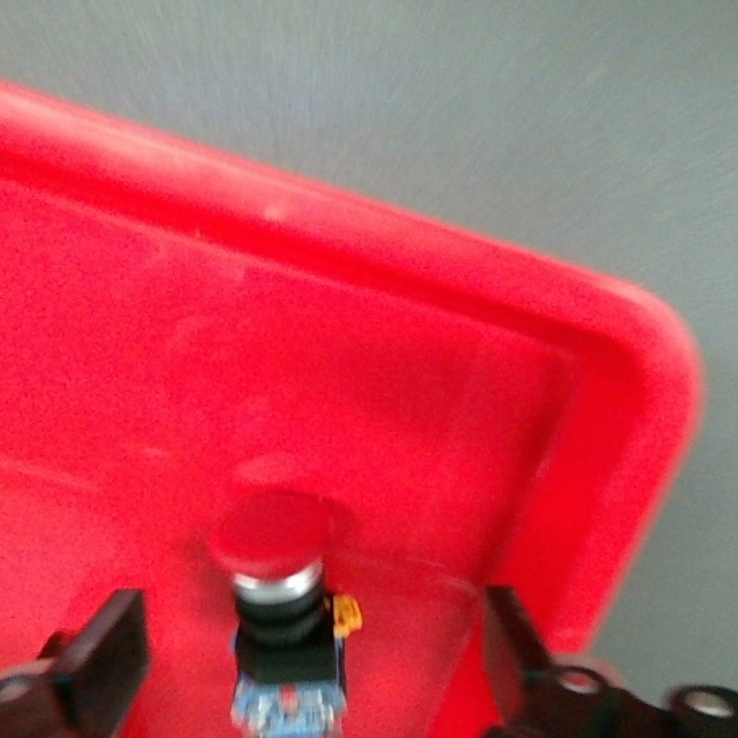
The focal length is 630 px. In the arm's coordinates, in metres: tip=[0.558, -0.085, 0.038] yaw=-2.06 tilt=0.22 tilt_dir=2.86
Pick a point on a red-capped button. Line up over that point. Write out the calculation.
Red-capped button: pixel (274, 533)
Where the gripper would land: (317, 575)
Offset right in the image ≈ -0.013 m
Offset up in the image ≈ 0.010 m
Image right, in the arm's axes = (cos(yaw), sin(yaw)) = (cos(-2.06), sin(-2.06)) = (-0.470, -0.883)
Image up, in the arm's axes = (-sin(yaw), cos(yaw)) = (0.883, -0.470)
Move = offset right · image right + offset up · image up = -0.013 · (-0.470, -0.883) + 0.010 · (0.883, -0.470) = (0.015, 0.007) m
New position = tip + move = (0.558, -0.085) + (0.015, 0.007) = (0.573, -0.078) m
Distance to move = √(0.015² + 0.007²) = 0.017 m
Lined up before the move (within 0.02 m)? 0.017 < 0.02, so yes
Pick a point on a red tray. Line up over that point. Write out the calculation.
Red tray: pixel (112, 327)
Where the gripper would land: (317, 575)
Offset right in the image ≈ -0.058 m
Offset up in the image ≈ 0.073 m
Image right, in the arm's axes = (cos(yaw), sin(yaw)) = (cos(-2.06), sin(-2.06)) = (-0.470, -0.883)
Image up, in the arm's axes = (-sin(yaw), cos(yaw)) = (0.883, -0.470)
Move = offset right · image right + offset up · image up = -0.058 · (-0.470, -0.883) + 0.073 · (0.883, -0.470) = (0.092, 0.017) m
New position = tip + move = (0.558, -0.085) + (0.092, 0.017) = (0.650, -0.068) m
Distance to move = √(0.092² + 0.017²) = 0.094 m
Lined up before the move (within 0.02 m)? 0.094 ≥ 0.02, so no
